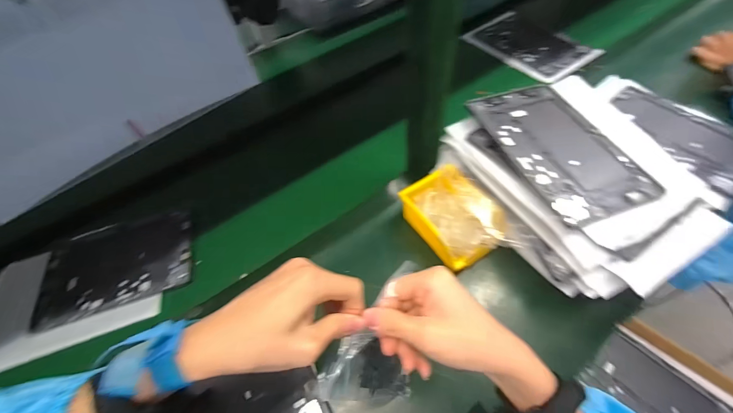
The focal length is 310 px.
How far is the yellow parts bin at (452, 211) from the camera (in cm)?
48.5
